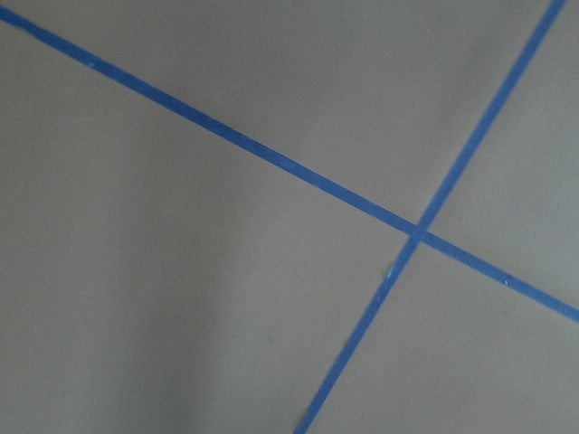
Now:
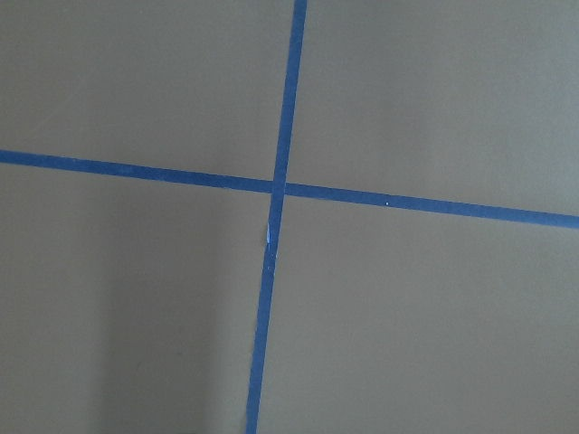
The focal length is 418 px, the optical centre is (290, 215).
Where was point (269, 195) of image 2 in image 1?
[407, 236]
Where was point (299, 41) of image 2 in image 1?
[499, 104]
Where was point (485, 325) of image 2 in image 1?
[535, 410]
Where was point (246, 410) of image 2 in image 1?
[309, 406]
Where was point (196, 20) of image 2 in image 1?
[412, 44]
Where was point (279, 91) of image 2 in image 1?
[458, 145]
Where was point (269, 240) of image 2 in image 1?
[389, 275]
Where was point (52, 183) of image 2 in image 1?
[215, 151]
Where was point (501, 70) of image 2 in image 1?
out of view
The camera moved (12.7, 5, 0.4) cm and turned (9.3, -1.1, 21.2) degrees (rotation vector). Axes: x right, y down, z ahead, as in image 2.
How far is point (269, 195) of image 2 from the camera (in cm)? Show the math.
Same point in image 1: (407, 236)
Lens distortion: small
Without the rotation = (407, 236) rotated by (-9.3, 1.1, -21.2) degrees = (429, 257)
Disparity in x = 429 - 269 = 160 px
Pixels from centre = 429 - 290 = 139 px
Depth = (focal length * move right - pixels from centre * move ahead) / disparity = (418 * 12.7 - 139 * 0.4) / 160 = (5308.6 - 55.6) / 160 = 5253 / 160 = 32.8 cm
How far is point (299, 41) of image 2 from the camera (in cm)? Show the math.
Same point in image 1: (499, 104)
Lens distortion: small
Without the rotation = (499, 104) rotated by (-9.3, 1.1, -21.2) degrees = (459, 106)
Disparity in x = 459 - 299 = 160 px
Pixels from centre = 459 - 290 = 169 px
Depth = (focal length * move right - pixels from centre * move ahead) / disparity = (418 * 12.7 - 169 * 0.4) / 160 = (5308.6 - 67.6) / 160 = 5241 / 160 = 32.8 cm
